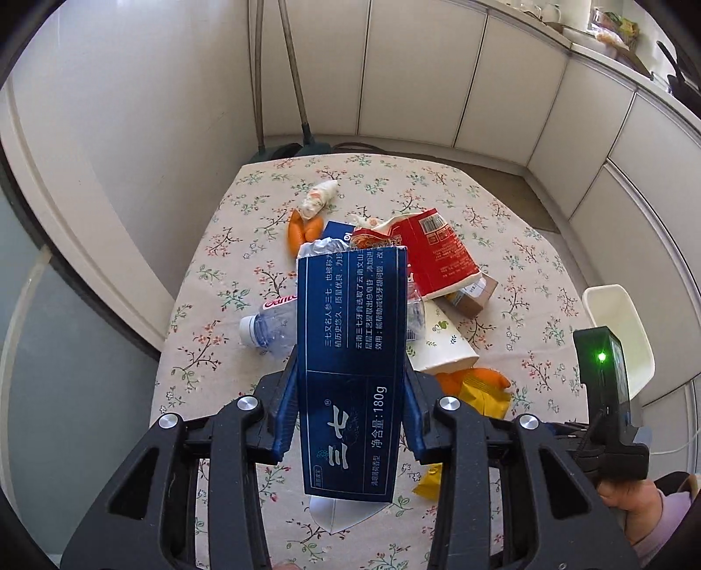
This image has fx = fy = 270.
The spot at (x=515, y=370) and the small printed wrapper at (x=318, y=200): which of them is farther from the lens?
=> the small printed wrapper at (x=318, y=200)
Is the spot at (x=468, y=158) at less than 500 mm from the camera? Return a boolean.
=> false
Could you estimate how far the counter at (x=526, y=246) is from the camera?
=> 394 mm
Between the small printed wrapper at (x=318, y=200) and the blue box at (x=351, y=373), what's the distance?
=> 306 mm
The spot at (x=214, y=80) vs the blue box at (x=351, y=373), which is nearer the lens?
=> the blue box at (x=351, y=373)
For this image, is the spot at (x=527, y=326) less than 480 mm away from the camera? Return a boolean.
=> true
